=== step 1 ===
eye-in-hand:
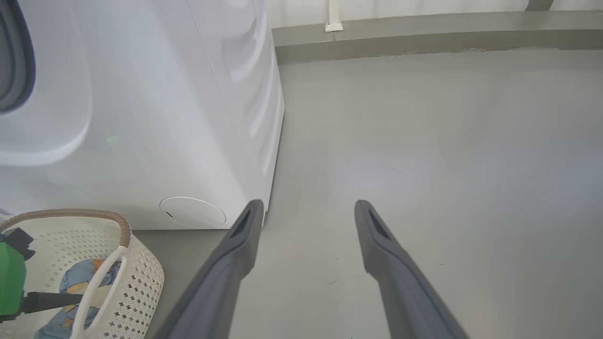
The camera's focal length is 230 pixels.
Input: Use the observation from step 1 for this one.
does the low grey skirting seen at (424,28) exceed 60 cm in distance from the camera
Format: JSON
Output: {"value": true}
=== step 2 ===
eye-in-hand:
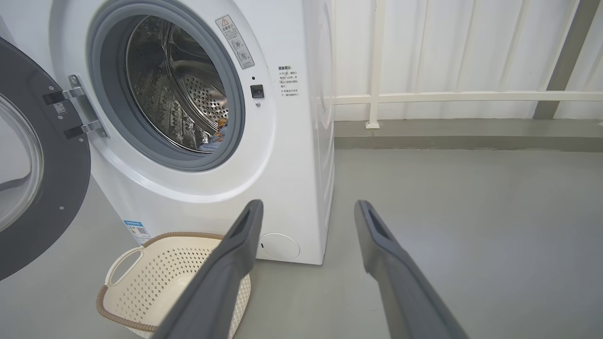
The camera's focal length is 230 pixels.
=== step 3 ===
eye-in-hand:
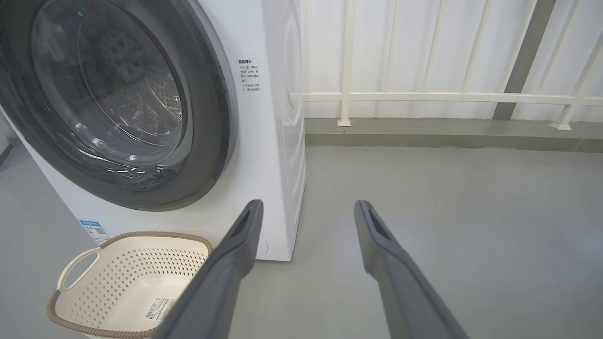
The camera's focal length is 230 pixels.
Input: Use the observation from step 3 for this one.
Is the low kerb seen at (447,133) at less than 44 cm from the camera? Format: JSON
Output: {"value": false}
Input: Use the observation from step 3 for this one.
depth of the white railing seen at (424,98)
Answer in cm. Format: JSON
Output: {"value_cm": 106.1}
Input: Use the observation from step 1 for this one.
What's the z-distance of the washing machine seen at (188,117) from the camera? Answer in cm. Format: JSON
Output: {"value_cm": 22.8}
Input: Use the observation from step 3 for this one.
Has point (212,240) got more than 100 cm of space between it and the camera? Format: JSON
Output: {"value": false}
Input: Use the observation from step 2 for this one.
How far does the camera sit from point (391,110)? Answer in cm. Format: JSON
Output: {"value_cm": 116.9}
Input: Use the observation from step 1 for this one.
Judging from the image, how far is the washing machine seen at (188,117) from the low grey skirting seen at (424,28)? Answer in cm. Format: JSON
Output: {"value_cm": 91.0}
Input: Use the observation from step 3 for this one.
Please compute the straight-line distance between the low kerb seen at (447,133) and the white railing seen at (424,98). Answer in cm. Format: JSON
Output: {"value_cm": 19.5}
